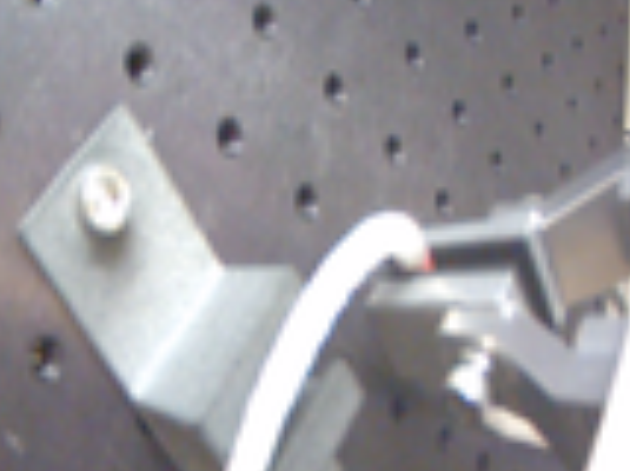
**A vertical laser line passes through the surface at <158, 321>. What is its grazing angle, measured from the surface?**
89°

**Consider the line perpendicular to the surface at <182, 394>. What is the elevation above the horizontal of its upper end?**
0°

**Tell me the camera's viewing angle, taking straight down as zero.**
42°

